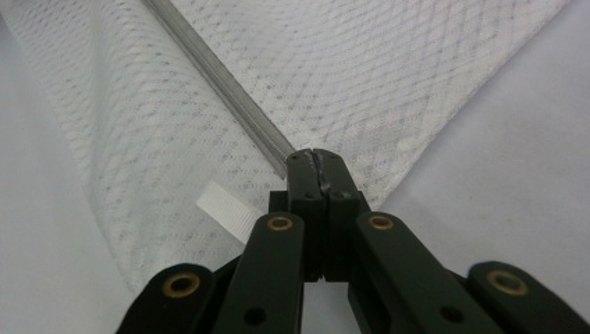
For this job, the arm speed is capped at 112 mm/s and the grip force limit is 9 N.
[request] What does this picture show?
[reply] A black gripper is held over a white fabric item with a grey strip running along it, lying on a pale surface.
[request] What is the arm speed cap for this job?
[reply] 112 mm/s
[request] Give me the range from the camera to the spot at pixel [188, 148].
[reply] 11.0 cm.
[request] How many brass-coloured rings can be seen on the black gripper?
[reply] There are four brass-coloured rings on the gripper.
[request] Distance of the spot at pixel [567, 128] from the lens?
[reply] 10.6 cm.
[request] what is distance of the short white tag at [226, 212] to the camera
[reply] 9.5 cm.
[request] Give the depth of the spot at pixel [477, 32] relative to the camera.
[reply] 13.0 cm.
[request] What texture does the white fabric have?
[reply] An open mesh with small holes
